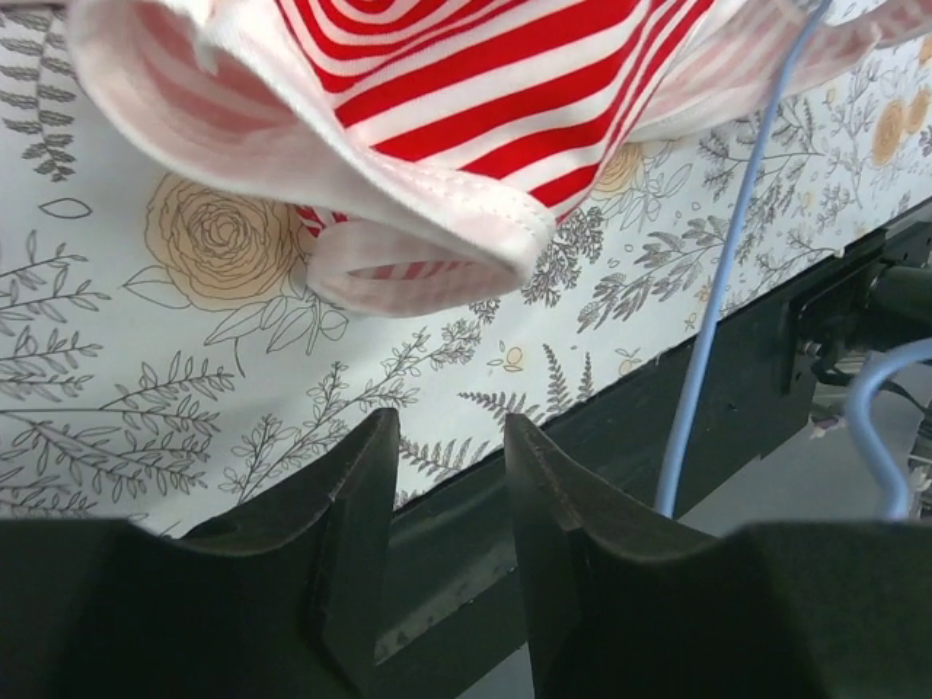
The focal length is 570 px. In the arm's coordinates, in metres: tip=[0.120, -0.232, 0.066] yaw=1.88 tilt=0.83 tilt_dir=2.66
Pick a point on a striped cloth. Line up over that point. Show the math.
Striped cloth: at (431, 131)
Going straight down, the gripper lands at: (359, 370)
Offset right in the picture: about -0.023 m, after correcting for the viewing angle (in raw pixels, the point is right of the landing spot)
Offset up in the picture: about 0.070 m
Picture right, in the arm's axes = (cos(yaw), sin(yaw)) = (cos(1.88), sin(1.88)) = (-0.304, 0.953)
Picture up, in the arm's axes = (-sin(yaw), cos(yaw)) = (-0.953, -0.304)
Move = offset right * picture right + offset up * picture up = -0.023 * (-0.304, 0.953) + 0.070 * (-0.953, -0.304) = (-0.060, -0.043) m
New position = tip + move = (0.120, -0.232) + (-0.060, -0.043) = (0.060, -0.275) m
Distance to move = sqrt((-0.060)^2 + (-0.043)^2) = 0.074 m
Already lined up (within 0.02 m)? 0.074 >= 0.02, so no
